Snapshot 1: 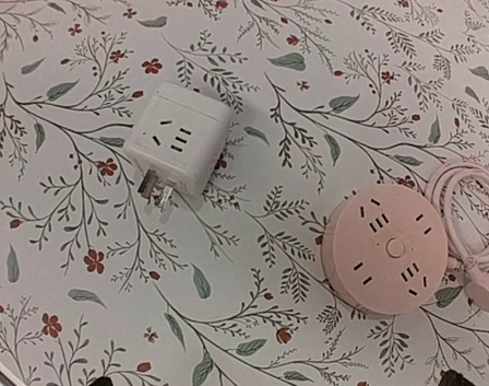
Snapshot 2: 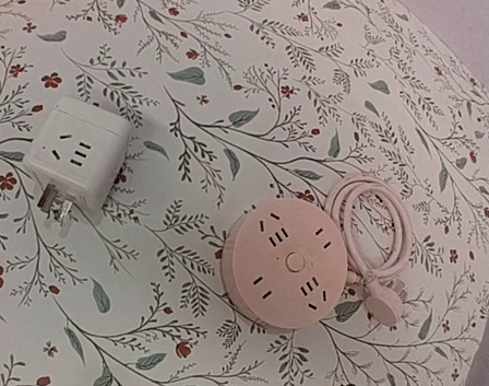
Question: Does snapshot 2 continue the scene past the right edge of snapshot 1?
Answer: yes

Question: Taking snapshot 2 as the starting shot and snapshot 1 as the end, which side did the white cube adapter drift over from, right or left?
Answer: left

